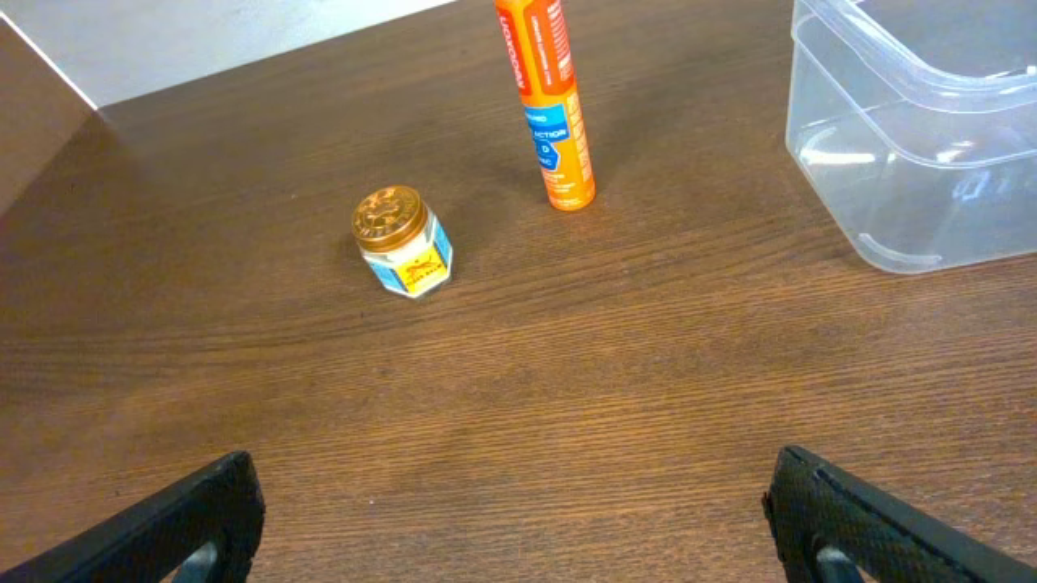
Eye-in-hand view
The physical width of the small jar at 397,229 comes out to 42 mm.
